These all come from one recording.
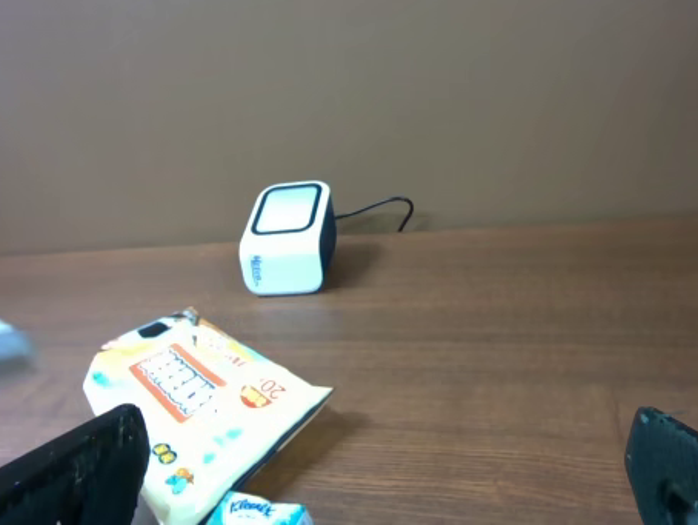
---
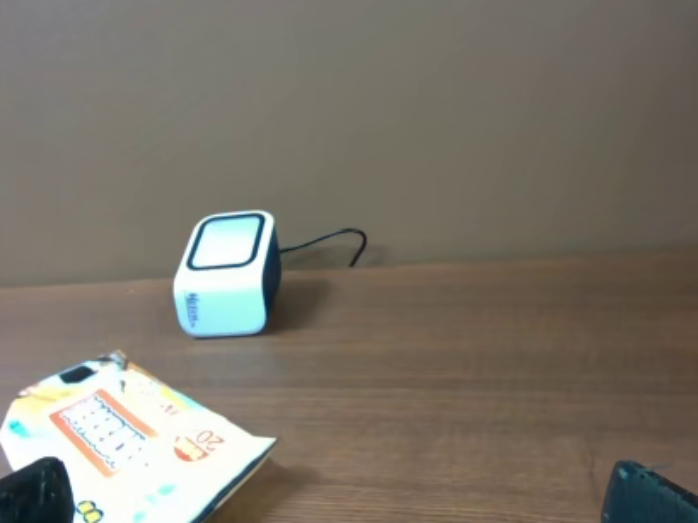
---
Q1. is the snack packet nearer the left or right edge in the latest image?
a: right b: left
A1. b

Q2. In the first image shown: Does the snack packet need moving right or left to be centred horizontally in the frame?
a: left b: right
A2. b

